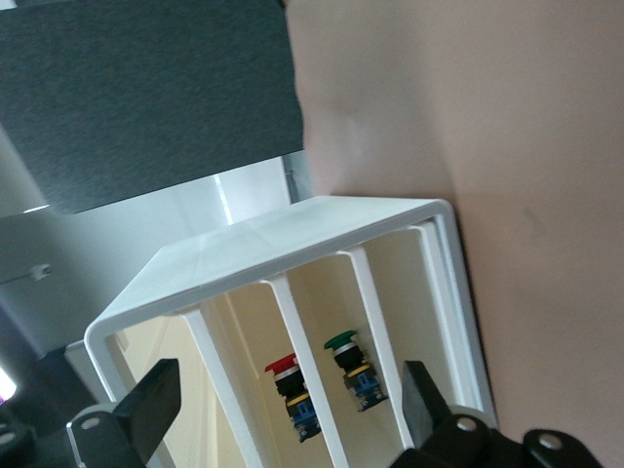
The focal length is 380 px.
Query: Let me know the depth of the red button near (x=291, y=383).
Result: Around 37.1 cm.
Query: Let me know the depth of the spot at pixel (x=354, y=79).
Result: Around 42.4 cm.
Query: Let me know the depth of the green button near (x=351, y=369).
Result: Around 39.0 cm.
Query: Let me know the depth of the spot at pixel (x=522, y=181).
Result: Around 23.9 cm.
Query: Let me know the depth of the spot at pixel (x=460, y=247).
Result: Around 32.6 cm.
